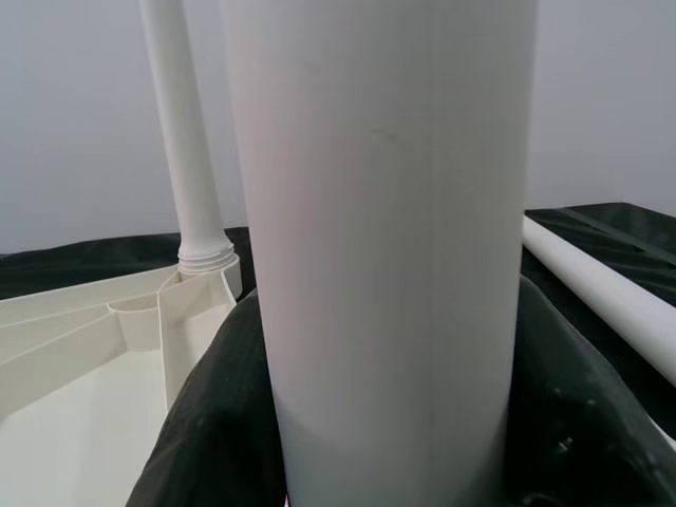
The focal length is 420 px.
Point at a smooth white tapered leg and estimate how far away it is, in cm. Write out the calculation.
Location: (381, 110)
Edge pixels: (255, 253), (519, 253)
Size in the image = 519 − 255 = 264 px
True size ≈ 3.8 cm
Depth = focal length × true size / size in the image = 420 × 3.8 / 264 = 6.0 cm
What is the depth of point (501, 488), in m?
0.064
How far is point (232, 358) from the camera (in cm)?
6.2
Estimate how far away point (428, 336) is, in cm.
5.4
